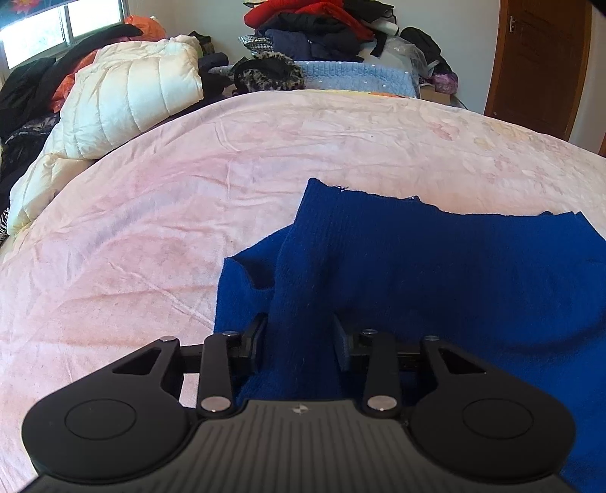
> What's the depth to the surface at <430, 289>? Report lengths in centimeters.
16.4
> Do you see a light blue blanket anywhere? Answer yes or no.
Yes.
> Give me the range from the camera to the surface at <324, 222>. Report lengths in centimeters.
19.1
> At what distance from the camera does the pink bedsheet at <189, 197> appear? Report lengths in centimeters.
25.0
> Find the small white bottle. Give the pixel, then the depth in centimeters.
Can't see any small white bottle.
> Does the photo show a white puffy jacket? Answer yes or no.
Yes.
